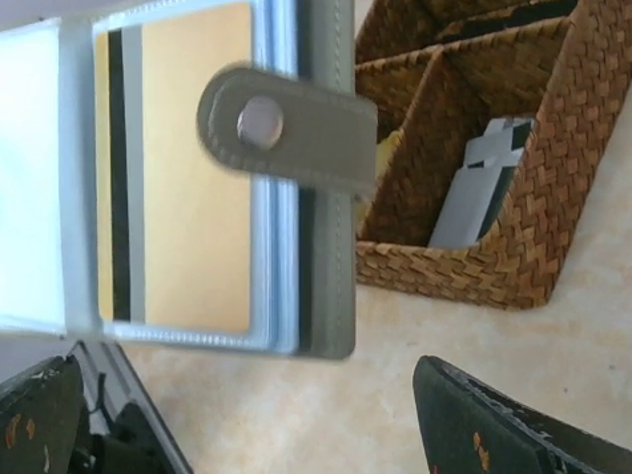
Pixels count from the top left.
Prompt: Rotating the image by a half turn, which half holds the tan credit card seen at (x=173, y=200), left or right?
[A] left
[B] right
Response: [B]

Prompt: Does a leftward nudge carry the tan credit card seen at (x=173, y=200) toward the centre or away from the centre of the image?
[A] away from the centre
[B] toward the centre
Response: [A]

